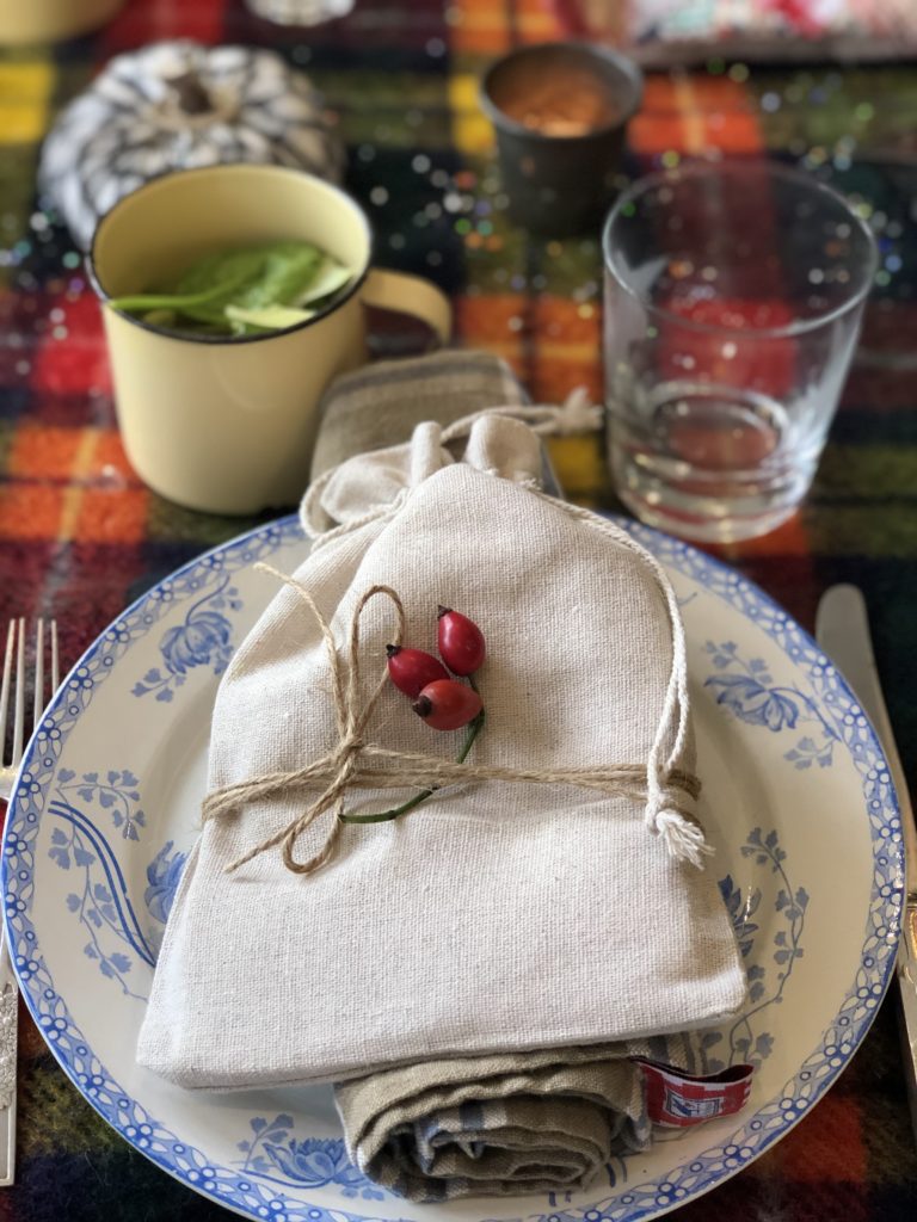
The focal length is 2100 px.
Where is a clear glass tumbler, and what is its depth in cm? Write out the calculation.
Pixel: (727, 341)
Opposite edges: (699, 539), (754, 161)
Size in the image = √((754 - 699)² + (539 - 161)²) = 382 px
Real size ≈ 13.4 cm
Depth = focal length × real size / size in the image = 2100 × 13.4 / 382 = 73.7 cm
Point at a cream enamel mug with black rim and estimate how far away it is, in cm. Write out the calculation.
Pixel: (247, 380)
Opposite edges: (203, 510), (266, 165)
Size in the image = √((266 - 203)² + (510 - 165)²) = 351 px
Real size ≈ 11.4 cm
Depth = focal length × real size / size in the image = 2100 × 11.4 / 351 = 68.2 cm
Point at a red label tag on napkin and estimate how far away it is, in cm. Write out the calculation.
Pixel: (694, 1093)
Opposite edges: (647, 1093), (750, 1091)
Size in the image = √((750 - 647)² + (1093 - 1091)²) = 103 px
Real size ≈ 2.5 cm
Depth = focal length × real size / size in the image = 2100 × 2.5 / 103 = 51.0 cm
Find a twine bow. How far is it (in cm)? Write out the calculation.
Pixel: (422, 766)
Opposite edges: (209, 796), (697, 796)
Size in the image = 697 - 209 = 488 px
Real size ≈ 12.8 cm
Depth = focal length × real size / size in the image = 2100 × 12.8 / 488 = 55.1 cm
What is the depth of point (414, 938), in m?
0.528
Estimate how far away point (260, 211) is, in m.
0.707
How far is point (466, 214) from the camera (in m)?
0.809
